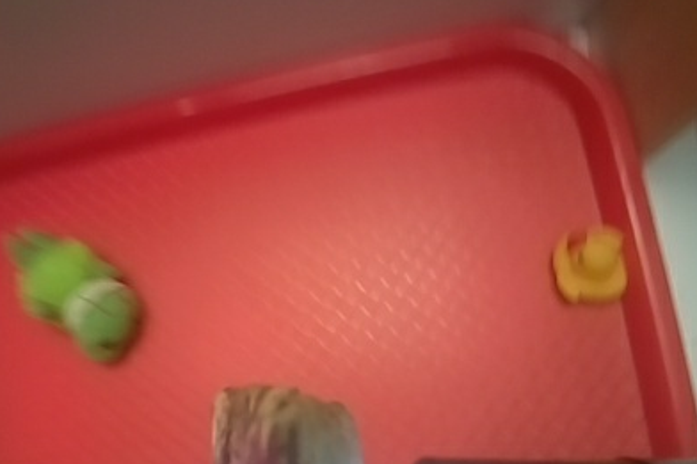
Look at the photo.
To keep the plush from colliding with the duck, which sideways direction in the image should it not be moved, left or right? right
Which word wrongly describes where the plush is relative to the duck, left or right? right
